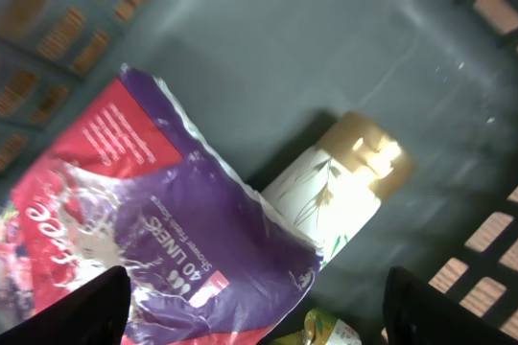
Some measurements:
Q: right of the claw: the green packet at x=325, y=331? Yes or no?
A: yes
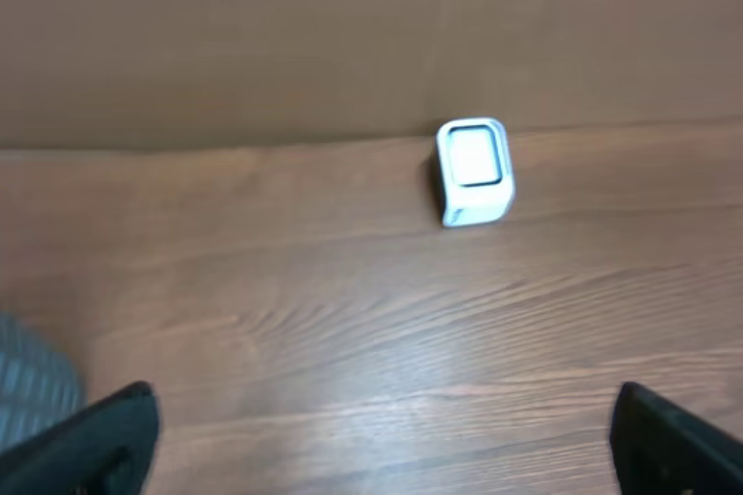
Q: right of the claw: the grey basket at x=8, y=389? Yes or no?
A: no
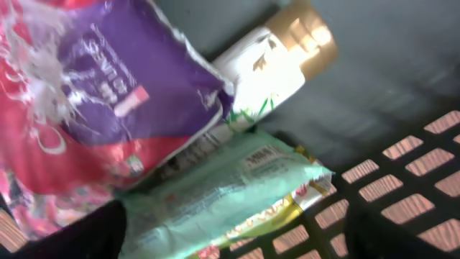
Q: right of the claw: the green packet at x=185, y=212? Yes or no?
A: no
